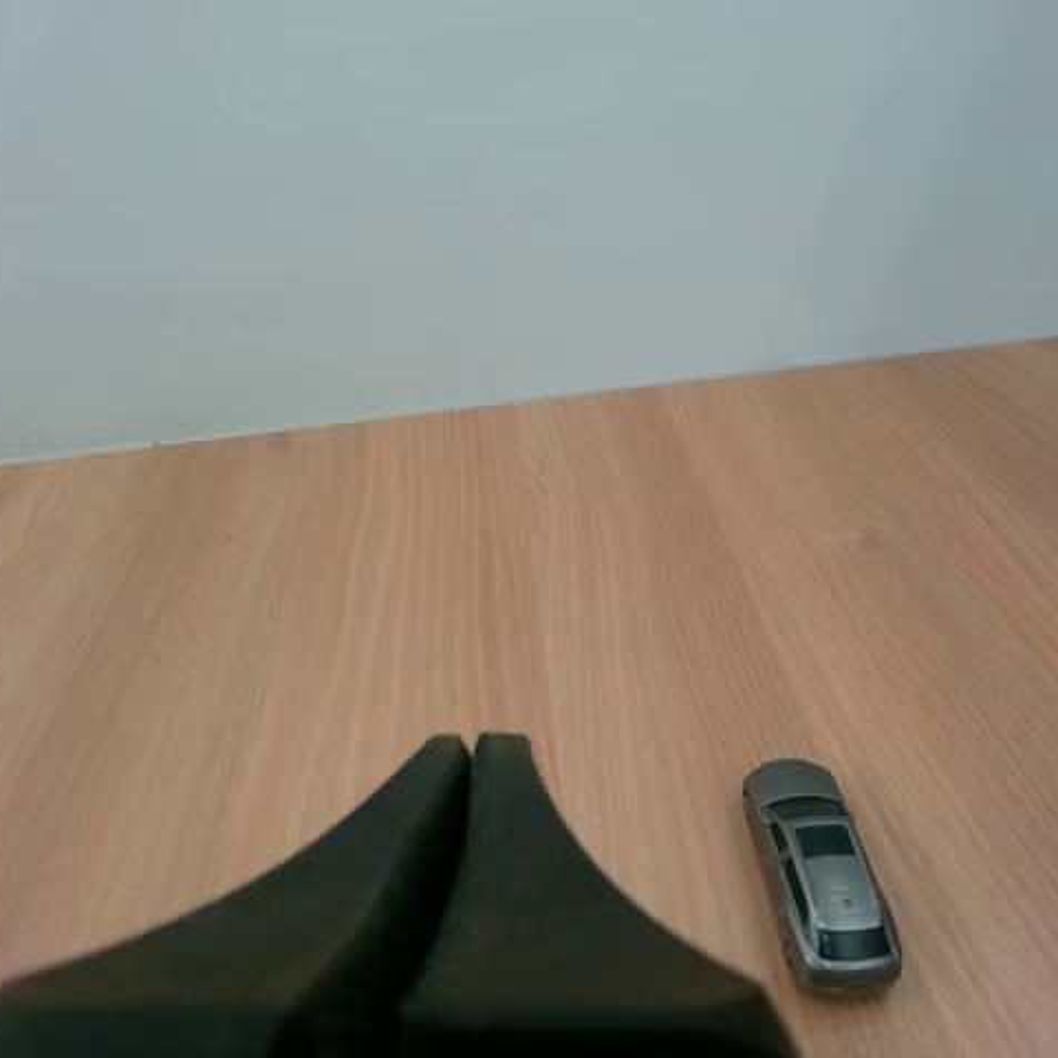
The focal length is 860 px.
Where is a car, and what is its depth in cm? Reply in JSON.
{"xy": [827, 898], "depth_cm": 21.1}
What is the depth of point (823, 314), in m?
0.483
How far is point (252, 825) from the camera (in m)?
0.266
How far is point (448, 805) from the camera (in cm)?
9.4
